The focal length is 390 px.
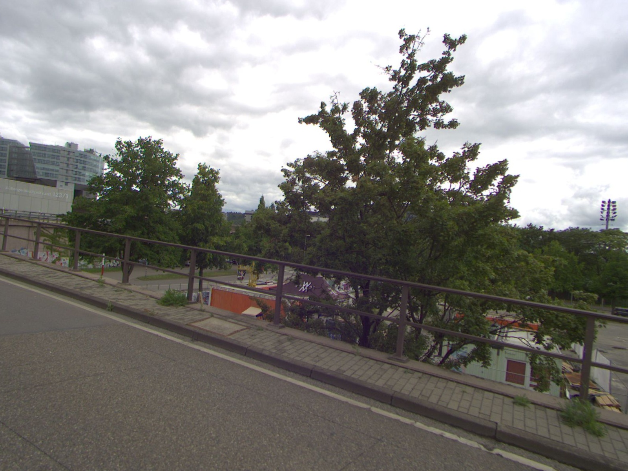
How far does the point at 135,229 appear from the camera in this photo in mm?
29967

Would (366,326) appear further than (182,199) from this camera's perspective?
No

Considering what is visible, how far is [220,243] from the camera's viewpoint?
3435 cm

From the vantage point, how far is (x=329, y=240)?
700cm

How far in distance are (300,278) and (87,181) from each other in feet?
87.3

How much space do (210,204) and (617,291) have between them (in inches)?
2507

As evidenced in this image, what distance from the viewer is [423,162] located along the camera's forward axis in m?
5.76

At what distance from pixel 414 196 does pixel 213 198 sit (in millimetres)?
32861

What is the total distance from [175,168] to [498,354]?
27.6 meters

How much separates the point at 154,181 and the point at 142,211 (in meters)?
2.98

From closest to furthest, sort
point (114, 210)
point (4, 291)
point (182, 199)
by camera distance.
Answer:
point (4, 291) < point (114, 210) < point (182, 199)

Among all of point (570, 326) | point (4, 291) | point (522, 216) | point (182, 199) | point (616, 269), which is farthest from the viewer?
point (616, 269)

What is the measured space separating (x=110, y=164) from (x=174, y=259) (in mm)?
9132

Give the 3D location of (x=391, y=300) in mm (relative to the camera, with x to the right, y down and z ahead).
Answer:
(1532, 1241, 7718)

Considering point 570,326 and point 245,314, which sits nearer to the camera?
point 570,326

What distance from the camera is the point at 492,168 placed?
636cm

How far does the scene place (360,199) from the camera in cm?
572

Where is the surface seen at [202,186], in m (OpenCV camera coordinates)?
(-10.88, -4.60, 37.33)

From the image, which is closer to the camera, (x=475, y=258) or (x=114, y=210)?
(x=475, y=258)

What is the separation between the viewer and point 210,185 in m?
37.9

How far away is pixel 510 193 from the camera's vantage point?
5.44m

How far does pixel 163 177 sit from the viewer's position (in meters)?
31.2

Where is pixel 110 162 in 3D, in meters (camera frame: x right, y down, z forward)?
(-16.64, -5.72, 31.19)
